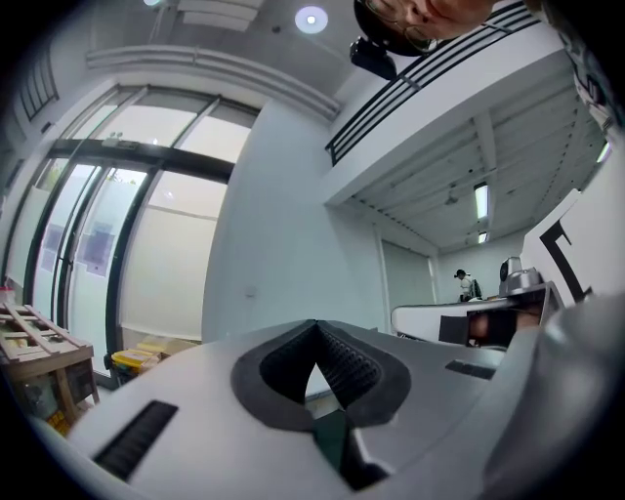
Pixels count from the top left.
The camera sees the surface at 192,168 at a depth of 127.2 cm.
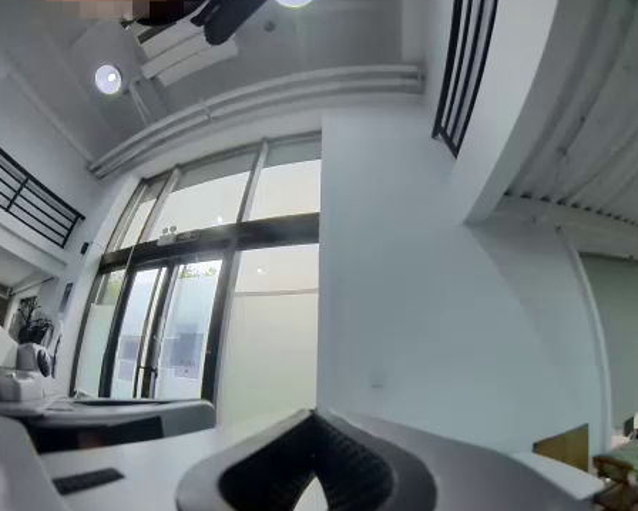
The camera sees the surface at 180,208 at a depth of 275.9 cm.
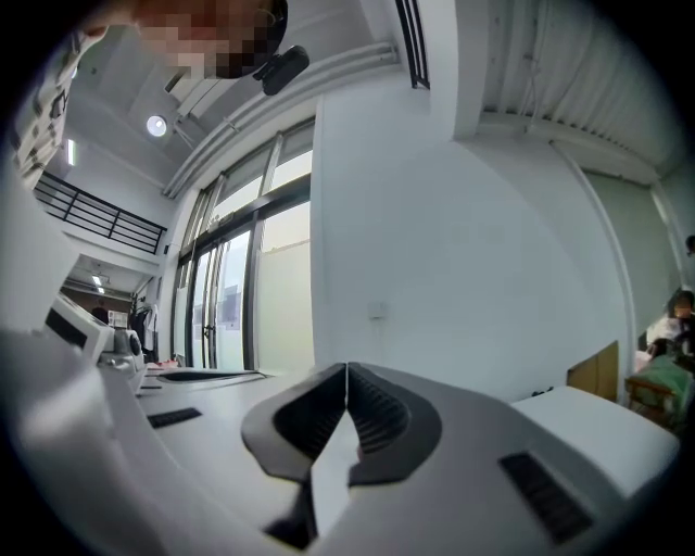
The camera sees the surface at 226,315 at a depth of 160.1 cm.
